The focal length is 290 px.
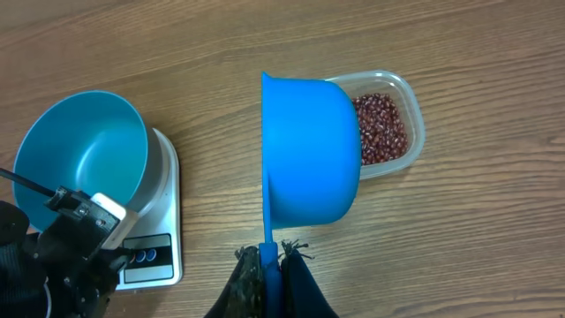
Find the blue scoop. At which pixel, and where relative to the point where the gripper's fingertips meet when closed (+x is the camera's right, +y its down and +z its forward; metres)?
(309, 150), offset (0.010, -0.037, 0.004)

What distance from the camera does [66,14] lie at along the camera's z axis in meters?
0.520

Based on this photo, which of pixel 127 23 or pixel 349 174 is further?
pixel 127 23

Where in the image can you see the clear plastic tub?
(415, 132)

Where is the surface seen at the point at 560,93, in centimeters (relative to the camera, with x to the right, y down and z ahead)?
(35.1, -8.1, 35.7)

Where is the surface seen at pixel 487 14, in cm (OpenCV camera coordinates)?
(29.3, -20.1, 39.9)

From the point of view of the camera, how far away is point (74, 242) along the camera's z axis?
25.7 centimetres

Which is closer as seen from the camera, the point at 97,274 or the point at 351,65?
the point at 97,274

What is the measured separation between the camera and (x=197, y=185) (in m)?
0.395

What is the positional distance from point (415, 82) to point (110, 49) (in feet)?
1.604

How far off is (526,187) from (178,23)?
547 mm

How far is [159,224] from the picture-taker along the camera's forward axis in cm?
36.6

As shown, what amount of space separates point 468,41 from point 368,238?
30.4 centimetres

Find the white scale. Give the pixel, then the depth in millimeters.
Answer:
(163, 212), 368 millimeters

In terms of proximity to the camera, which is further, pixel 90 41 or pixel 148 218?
pixel 90 41

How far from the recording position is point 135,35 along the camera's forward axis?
1.586 feet

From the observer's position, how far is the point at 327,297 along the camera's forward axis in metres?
0.335

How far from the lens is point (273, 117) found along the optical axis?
10.0cm

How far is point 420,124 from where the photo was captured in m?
0.297

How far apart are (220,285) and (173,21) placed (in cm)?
42.1
